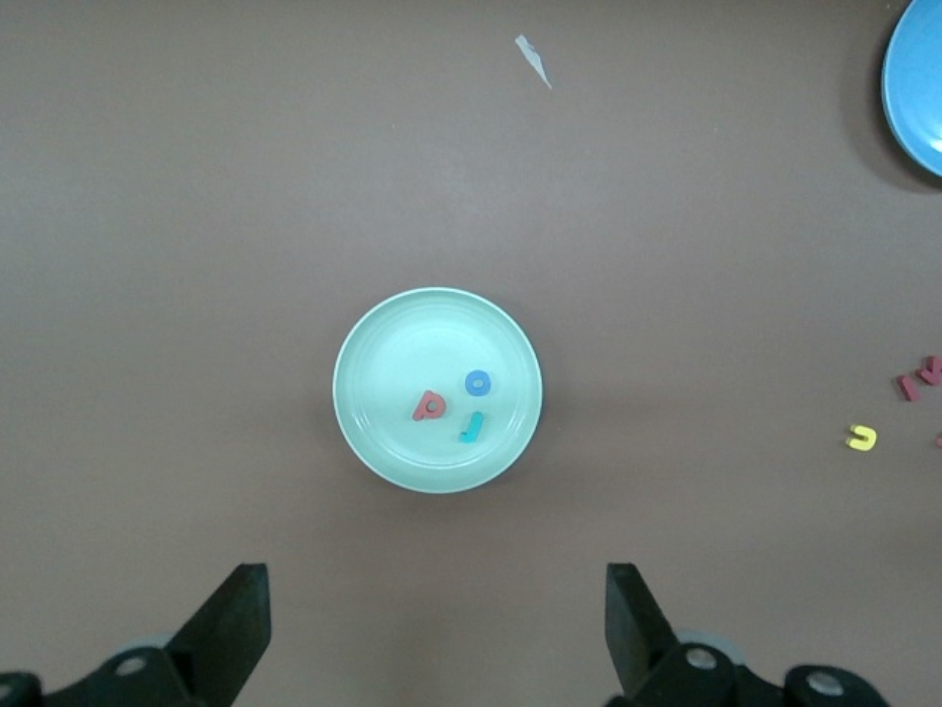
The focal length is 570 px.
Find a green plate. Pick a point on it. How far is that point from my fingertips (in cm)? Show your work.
Where the fingertips would meet: pixel (439, 575), depth: about 16.4 cm
Green plate: pixel (436, 374), depth: about 55.8 cm
Forward = object depth - fingertip depth = 55.8 - 16.4 = 39.4 cm
Right of the fingertips: about -2.8 cm
Down from the fingertips: about -4.8 cm
Total distance = sqrt(forward^2 + right^2 + down^2) = sqrt(39.4^2 + (-2.8)^2 + (-4.8)^2) = 39.8 cm
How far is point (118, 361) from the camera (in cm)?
56.0
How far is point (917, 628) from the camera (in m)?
0.601
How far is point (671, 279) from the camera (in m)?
0.550
